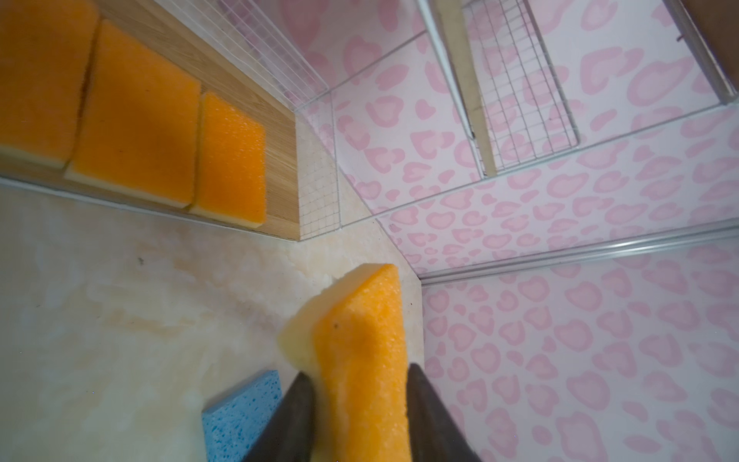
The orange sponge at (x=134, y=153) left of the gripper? Yes.
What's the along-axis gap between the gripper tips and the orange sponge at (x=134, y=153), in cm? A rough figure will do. That'd be 13 centimetres.
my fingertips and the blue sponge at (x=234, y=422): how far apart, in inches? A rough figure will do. Roughly 8 inches.
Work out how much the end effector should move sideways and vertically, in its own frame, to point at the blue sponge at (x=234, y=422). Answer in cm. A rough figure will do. To line the gripper up with the blue sponge at (x=234, y=422) in its own frame, it should move 11 centimetres to the left and 15 centimetres down.
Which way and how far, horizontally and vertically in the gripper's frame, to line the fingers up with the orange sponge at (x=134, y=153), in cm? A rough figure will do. Shift 16 centimetres to the left and 5 centimetres up.
